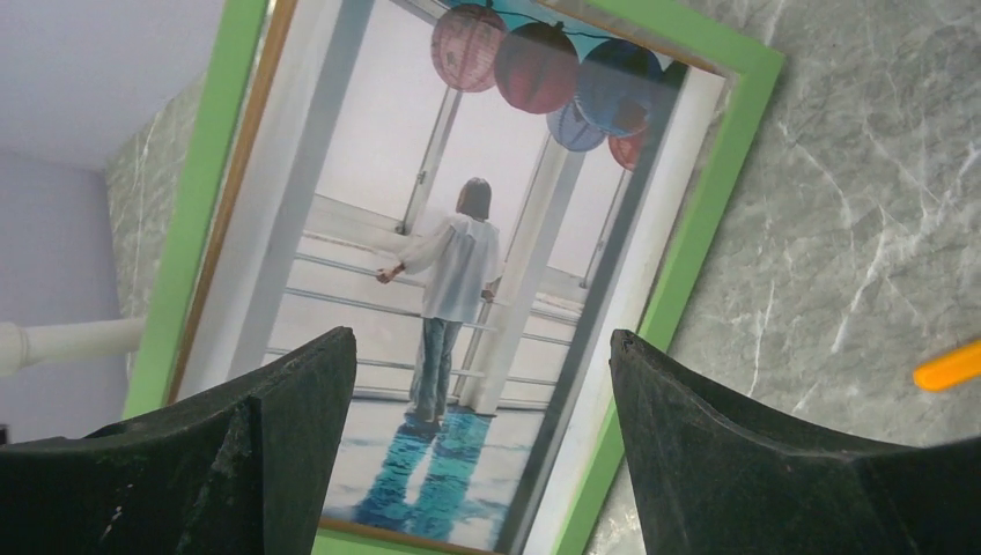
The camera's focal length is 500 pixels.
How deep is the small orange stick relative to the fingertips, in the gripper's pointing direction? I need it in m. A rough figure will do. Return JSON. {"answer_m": 0.06}
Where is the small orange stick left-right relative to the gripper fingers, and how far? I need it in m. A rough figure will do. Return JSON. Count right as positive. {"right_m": 0.26}
